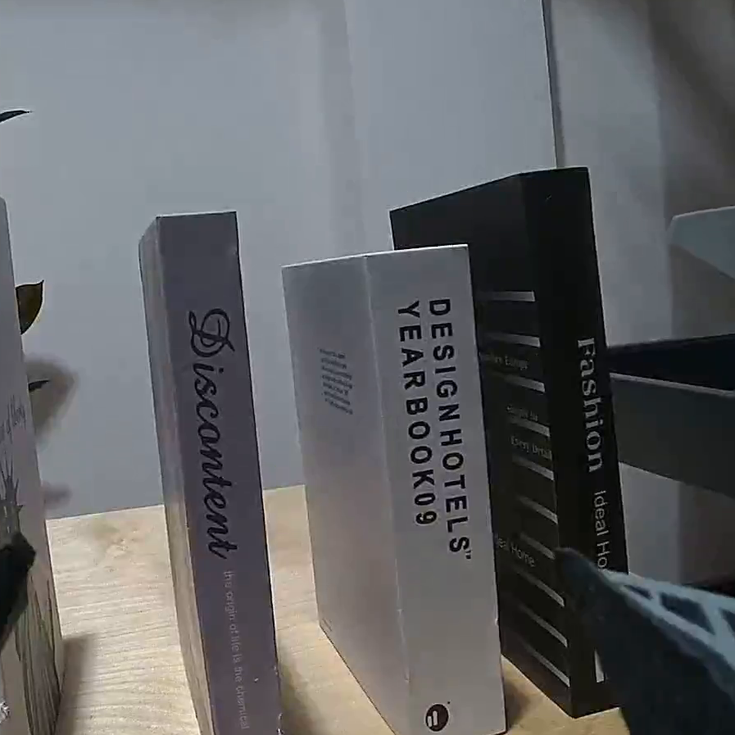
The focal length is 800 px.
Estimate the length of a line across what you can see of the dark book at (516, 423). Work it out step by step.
Real size ≈ 25.1 cm
Endpoints: (487, 184), (551, 698)
Size in the image = √((551 − 487)² + (698 − 184)²) = 518 px
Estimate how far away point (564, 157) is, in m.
2.080
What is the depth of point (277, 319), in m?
1.892
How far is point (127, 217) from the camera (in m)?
1.800
